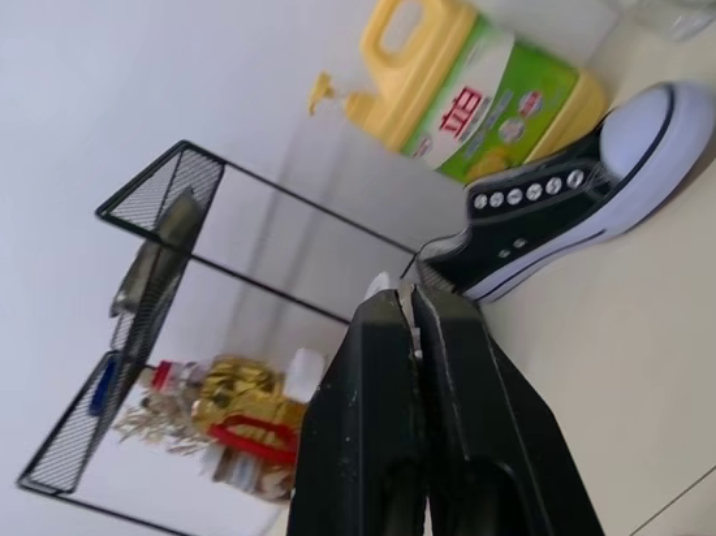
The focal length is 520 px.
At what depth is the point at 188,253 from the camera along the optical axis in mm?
443

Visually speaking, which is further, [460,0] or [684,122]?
[460,0]

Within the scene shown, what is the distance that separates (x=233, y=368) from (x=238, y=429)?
0.207ft

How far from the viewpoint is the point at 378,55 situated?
459 millimetres

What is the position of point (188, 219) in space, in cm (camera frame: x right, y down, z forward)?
(-14.4, -4.1, 43.2)

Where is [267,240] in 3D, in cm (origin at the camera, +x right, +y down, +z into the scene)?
(-11.1, -3.4, 63.0)

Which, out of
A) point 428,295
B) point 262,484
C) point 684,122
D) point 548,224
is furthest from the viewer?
point 262,484

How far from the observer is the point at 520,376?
2.79 inches

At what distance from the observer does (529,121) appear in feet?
1.486

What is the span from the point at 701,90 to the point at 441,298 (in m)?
0.337

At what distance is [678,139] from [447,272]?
238 mm

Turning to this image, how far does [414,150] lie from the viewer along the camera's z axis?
484 mm

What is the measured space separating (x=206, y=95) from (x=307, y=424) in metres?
0.537

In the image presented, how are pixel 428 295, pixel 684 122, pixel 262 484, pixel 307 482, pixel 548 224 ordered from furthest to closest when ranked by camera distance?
pixel 262 484 > pixel 548 224 > pixel 684 122 > pixel 428 295 > pixel 307 482

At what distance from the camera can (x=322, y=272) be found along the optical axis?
25.57 inches

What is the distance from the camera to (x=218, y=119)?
0.553m

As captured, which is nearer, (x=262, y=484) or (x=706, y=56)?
(x=706, y=56)

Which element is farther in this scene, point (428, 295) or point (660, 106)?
point (660, 106)

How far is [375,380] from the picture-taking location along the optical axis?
0.068m

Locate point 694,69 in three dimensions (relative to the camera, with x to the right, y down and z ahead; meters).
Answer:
(0.248, -0.147, 0.375)

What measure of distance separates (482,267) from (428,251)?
0.064 metres

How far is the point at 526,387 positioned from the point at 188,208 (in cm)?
41.4

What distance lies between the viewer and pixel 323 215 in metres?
0.612
